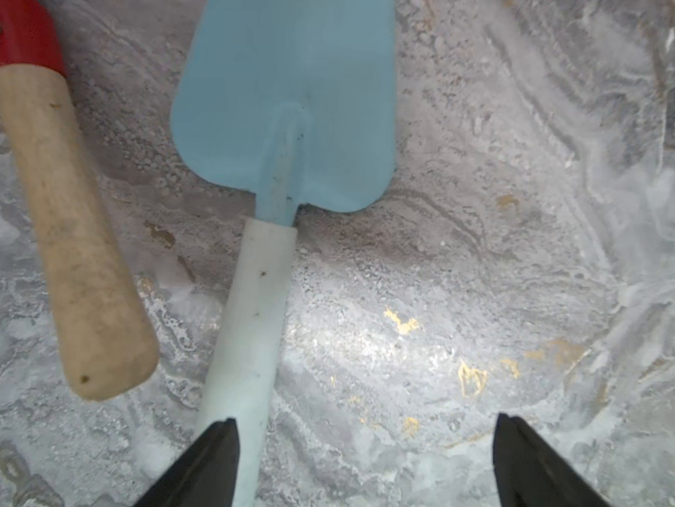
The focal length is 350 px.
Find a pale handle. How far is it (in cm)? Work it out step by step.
Pixel: (108, 346)
Endpoints: (35, 65), (120, 393)
Apparent size = sqrt((120 - 35)^2 + (393 - 65)^2) = 339 px
Actual size ≈ 8.9 cm
Distance from the camera = focal length * actual size / apparent size = 350 * 8.9 / 339 = 9.2 cm
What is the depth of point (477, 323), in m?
0.147
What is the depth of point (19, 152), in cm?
9.8
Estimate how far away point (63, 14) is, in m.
0.108
